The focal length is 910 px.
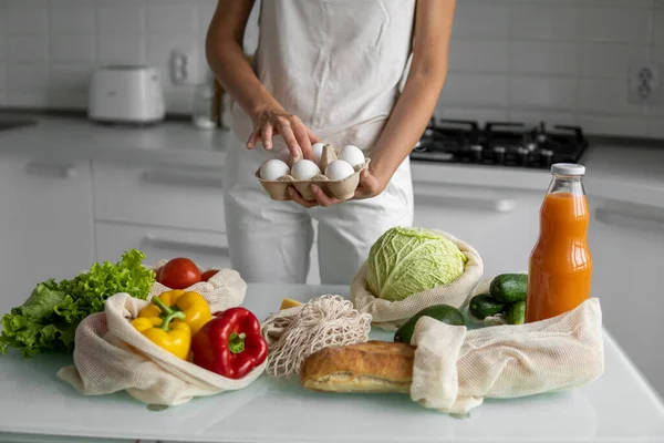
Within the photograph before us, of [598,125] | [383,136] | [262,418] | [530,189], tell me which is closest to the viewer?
[262,418]

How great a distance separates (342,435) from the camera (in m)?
1.10

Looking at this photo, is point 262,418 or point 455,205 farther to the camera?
point 455,205

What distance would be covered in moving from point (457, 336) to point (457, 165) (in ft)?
4.40

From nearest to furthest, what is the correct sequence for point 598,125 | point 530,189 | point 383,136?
point 383,136
point 530,189
point 598,125

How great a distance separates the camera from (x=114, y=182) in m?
2.81

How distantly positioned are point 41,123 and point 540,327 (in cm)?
242

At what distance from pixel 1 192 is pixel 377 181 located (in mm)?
1693

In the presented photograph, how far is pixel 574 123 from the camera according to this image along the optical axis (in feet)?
9.69

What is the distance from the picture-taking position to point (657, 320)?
7.84ft

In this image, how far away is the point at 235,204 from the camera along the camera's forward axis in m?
1.92

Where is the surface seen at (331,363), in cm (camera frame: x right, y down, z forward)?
(0, 18, 117)

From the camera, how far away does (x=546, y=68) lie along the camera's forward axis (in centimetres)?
294

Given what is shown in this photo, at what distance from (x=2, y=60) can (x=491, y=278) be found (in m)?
2.52

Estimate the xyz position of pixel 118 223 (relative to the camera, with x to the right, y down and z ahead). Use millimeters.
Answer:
(-668, 5, 2850)

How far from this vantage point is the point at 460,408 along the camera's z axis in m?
1.16

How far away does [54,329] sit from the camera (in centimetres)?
130

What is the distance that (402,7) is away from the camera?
73.3 inches

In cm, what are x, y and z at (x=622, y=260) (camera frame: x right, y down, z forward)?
(77, 10, 241)

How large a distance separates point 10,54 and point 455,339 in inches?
108

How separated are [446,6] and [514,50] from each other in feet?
3.82

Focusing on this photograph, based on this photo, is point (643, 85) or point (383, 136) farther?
point (643, 85)

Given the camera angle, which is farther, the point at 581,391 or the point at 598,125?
the point at 598,125
